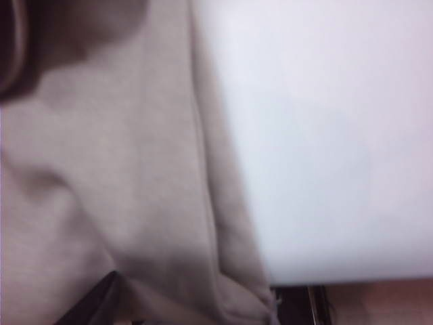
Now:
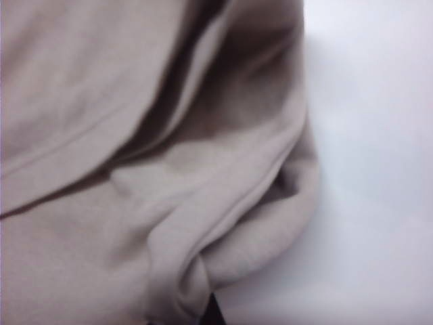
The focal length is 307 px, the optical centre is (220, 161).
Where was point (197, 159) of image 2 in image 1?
[79, 91]
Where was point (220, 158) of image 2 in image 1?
[104, 85]
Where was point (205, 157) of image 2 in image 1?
[87, 87]
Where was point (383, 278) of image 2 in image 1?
[308, 212]
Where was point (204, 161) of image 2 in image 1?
[87, 92]
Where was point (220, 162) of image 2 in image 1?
[105, 91]
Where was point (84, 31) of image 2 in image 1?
out of view
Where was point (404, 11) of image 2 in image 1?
out of view
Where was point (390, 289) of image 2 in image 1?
[316, 224]
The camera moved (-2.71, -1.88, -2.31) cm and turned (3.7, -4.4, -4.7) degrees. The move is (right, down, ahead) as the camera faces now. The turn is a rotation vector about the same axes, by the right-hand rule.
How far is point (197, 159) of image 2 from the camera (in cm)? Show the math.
In image 1: (79, 91)
Lens distortion: small
With the camera's turn undone = (79, 91) rotated by (-3.7, 4.4, 4.7) degrees = (113, 104)
Shift in x = 113 - 197 = -84 px
Pixels from centre = 113 - 220 = -107 px
Depth = (focal length · move right - pixels from centre · move ahead) / shift = (307 · (-2.71) - (-107) · (-2.31)) / (-84) = (-831.97 - 247.17) / (-84) = -1079.14 / (-84) = 12.8 cm
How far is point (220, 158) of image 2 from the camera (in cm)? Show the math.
In image 1: (104, 85)
Lens distortion: small
With the camera's turn undone = (104, 85) rotated by (-3.7, 4.4, 4.7) degrees = (137, 99)
Shift in x = 137 - 220 = -83 px
Pixels from centre = 137 - 220 = -83 px
Depth = (focal length · move right - pixels from centre · move ahead) / shift = (307 · (-2.71) - (-83) · (-2.31)) / (-83) = (-831.97 - 191.73) / (-83) = -1023.7 / (-83) = 12.3 cm
